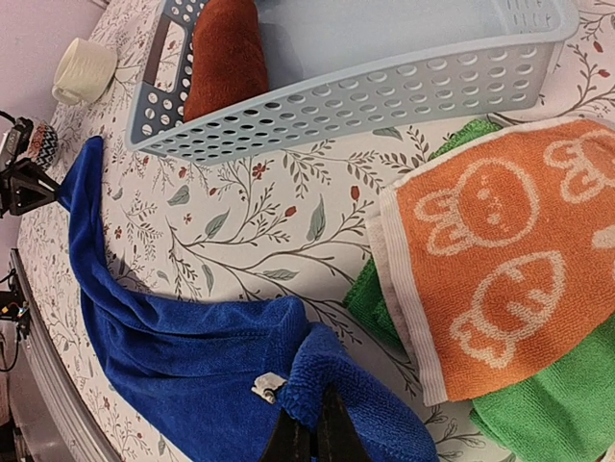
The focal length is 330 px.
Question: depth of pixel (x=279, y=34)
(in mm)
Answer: 269 millimeters.

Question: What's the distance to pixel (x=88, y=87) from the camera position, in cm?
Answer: 42.2 centimeters.

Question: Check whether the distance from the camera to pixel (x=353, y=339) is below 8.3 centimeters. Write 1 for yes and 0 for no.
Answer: 0

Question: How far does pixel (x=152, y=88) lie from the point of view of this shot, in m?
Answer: 0.232 meters.

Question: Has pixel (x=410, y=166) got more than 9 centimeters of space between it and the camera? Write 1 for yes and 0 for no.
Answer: 1

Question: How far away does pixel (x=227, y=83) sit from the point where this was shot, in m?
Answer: 0.219 meters.

